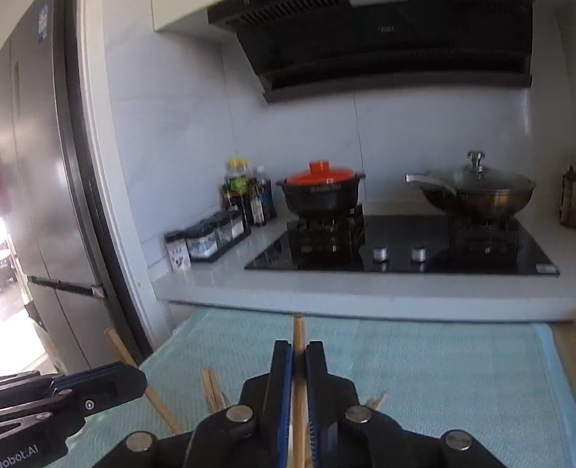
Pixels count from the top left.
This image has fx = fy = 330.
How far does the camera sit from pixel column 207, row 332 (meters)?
It's about 0.646 meters away.
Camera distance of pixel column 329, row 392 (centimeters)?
I'd say 8.8 centimeters.
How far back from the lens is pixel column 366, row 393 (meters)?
The camera is 0.423 meters from pixel column 366, row 393.
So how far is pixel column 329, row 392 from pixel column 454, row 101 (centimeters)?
Looks like 106.6 centimeters.
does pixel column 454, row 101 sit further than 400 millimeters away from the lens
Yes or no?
yes
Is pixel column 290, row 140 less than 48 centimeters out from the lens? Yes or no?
no
